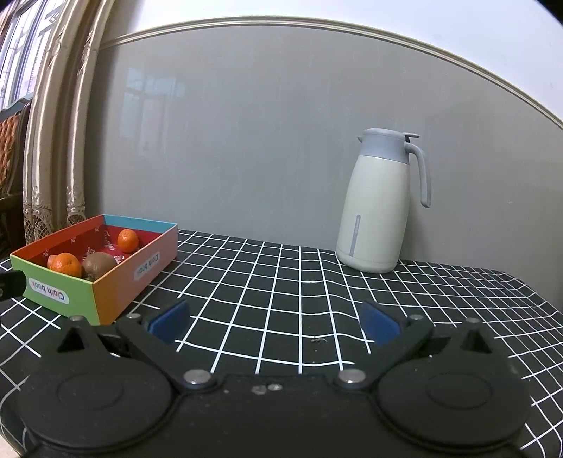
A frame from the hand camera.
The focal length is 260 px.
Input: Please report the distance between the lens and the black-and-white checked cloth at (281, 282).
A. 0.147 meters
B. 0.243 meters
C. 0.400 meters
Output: C
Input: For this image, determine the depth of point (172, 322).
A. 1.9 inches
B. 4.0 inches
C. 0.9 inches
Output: B
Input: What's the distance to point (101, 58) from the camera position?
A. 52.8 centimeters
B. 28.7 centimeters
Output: A
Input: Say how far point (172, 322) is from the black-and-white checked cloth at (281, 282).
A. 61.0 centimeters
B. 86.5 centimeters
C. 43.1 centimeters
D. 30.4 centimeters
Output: D
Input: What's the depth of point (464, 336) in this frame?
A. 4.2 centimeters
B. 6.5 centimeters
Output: B
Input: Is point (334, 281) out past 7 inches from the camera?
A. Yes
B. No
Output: A
